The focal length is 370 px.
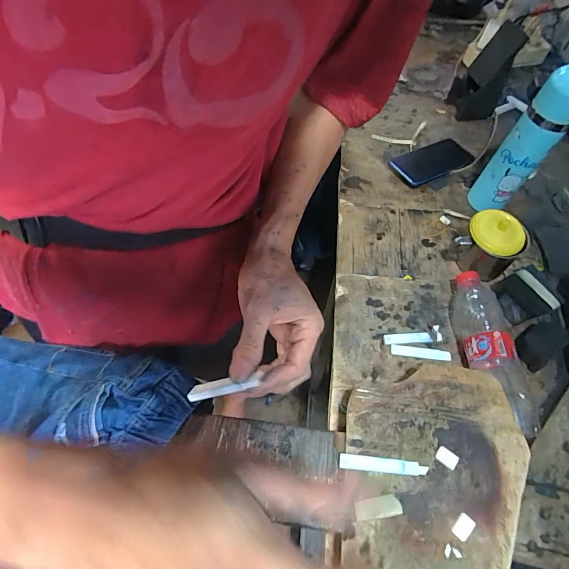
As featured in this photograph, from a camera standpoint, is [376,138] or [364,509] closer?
[364,509]

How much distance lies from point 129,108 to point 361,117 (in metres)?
0.248

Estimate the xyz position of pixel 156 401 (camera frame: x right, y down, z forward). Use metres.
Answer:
(-0.143, 0.131, 0.421)

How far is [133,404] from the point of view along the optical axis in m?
0.411

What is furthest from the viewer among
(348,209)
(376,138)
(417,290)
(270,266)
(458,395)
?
(376,138)

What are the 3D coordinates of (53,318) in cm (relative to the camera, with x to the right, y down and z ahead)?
(-24.7, 3.7, 41.1)

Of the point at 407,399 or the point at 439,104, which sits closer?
the point at 407,399

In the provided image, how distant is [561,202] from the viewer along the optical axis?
61.9 cm

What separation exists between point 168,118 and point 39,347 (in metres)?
0.377

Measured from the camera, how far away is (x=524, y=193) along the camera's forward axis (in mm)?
658

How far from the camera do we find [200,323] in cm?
45.5

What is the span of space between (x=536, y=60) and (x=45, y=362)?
3.645ft

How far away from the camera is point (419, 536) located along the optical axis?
364 mm

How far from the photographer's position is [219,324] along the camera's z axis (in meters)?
0.470

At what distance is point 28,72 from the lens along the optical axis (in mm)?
209

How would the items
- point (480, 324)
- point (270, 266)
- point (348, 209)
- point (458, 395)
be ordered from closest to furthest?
point (270, 266) → point (458, 395) → point (480, 324) → point (348, 209)

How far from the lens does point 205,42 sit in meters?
0.211

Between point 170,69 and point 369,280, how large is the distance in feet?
1.384

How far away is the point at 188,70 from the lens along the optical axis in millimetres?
221

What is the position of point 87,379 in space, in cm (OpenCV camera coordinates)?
(-22.4, 10.9, 43.5)

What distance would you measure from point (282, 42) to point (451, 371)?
1.268 ft

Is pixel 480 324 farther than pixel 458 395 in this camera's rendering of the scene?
Yes

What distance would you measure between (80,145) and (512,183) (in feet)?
1.922
